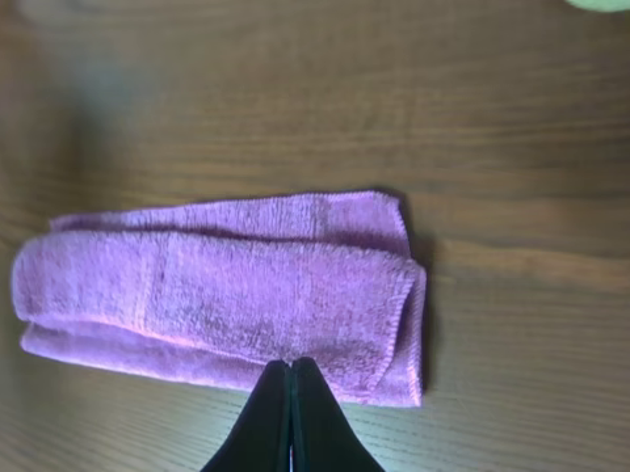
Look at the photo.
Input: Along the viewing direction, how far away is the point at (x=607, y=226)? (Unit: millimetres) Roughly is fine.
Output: 217 mm
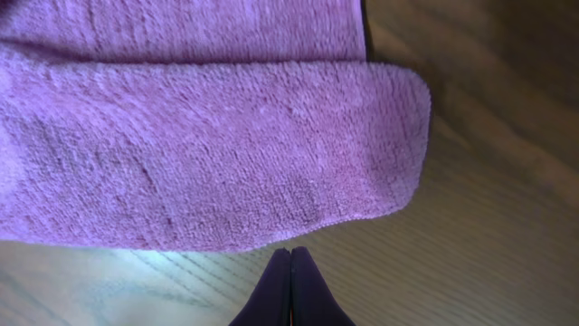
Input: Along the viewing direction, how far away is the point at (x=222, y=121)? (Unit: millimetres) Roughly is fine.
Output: 172 mm
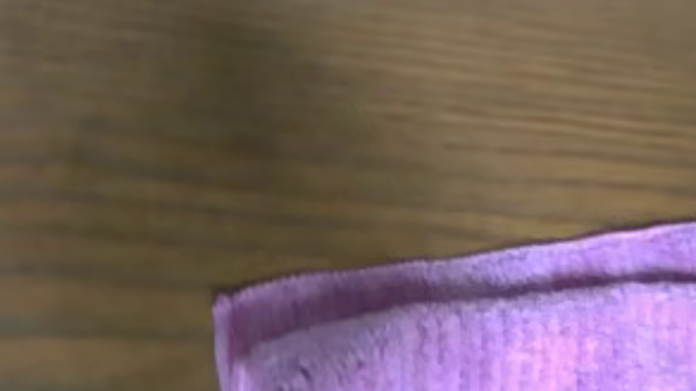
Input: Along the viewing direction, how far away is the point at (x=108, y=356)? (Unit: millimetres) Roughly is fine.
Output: 230 mm
